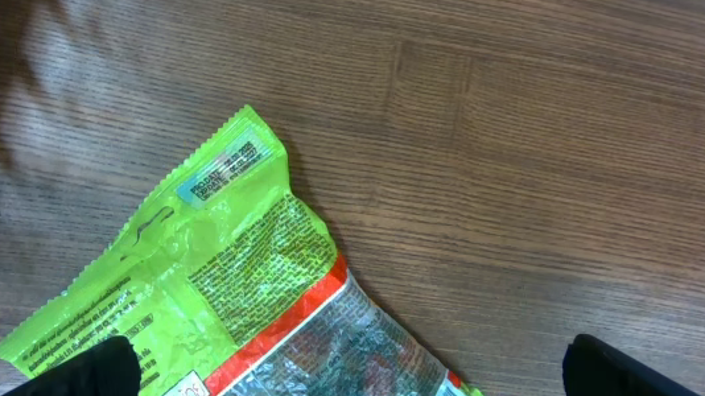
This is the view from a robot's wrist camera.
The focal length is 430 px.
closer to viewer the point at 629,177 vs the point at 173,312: point at 173,312
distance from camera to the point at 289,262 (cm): 18
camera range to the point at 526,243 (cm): 22
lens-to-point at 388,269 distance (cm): 21
